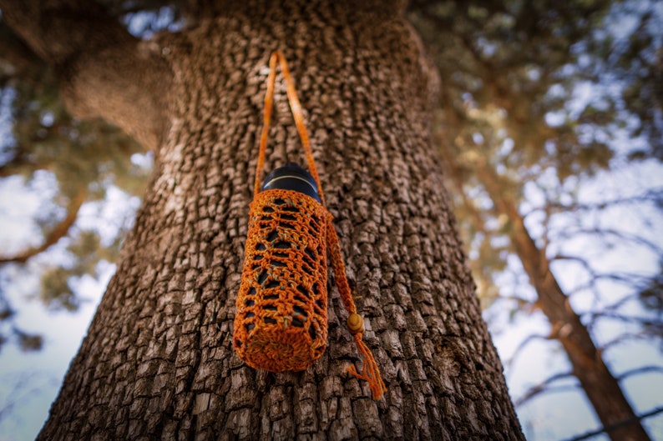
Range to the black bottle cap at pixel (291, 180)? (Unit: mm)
400 mm
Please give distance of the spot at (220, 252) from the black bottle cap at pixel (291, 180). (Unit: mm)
139 mm
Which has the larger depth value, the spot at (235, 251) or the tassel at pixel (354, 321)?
the spot at (235, 251)
